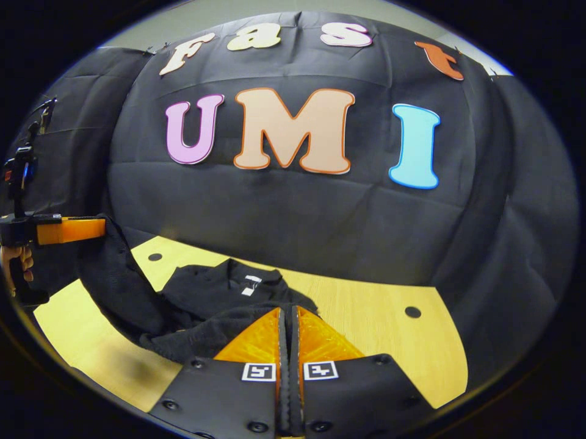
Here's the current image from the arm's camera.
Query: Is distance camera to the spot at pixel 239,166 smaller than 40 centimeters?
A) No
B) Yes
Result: A
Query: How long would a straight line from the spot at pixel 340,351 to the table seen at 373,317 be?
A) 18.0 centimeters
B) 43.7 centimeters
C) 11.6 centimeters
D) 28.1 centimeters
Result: B
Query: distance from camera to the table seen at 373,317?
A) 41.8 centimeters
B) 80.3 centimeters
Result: A
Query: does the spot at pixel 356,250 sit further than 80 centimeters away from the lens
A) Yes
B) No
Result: B
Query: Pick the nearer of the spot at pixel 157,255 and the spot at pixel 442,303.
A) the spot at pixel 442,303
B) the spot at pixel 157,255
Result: A
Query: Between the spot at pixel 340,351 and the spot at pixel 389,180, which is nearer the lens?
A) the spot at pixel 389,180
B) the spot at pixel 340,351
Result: B
